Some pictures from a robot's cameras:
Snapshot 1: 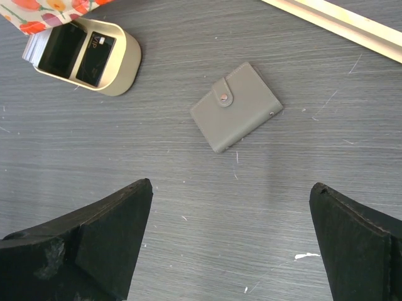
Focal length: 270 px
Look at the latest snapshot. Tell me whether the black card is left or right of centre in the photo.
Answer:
Left.
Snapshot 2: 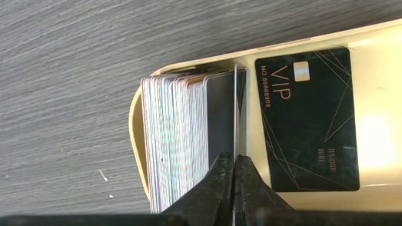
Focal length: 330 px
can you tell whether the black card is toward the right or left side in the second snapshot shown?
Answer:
Right.
